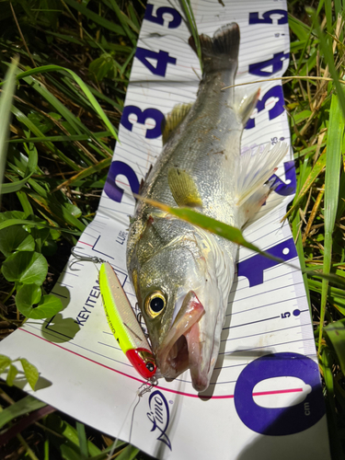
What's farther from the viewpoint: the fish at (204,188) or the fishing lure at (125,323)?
the fish
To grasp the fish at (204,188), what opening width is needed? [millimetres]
Probably around 99 mm.
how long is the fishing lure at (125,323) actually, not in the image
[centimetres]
That's around 10.0 cm.
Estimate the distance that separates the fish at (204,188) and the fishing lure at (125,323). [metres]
I'd say 0.142 m.
